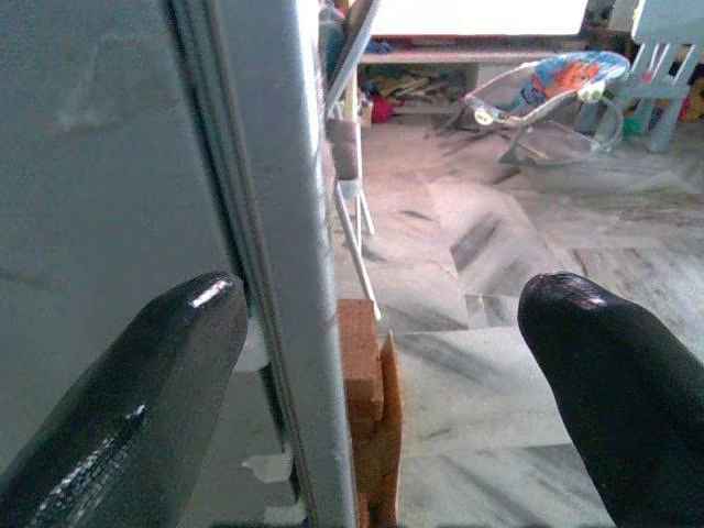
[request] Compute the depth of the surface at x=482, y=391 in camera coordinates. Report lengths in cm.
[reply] ~97.8cm
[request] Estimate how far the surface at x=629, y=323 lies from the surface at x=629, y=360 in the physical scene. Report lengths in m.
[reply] ~0.007m
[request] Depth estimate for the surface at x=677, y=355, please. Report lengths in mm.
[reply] ~64mm
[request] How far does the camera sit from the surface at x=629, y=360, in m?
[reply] ~0.068m
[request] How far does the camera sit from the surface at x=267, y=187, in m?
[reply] ~0.166m
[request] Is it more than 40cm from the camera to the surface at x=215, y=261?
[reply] No
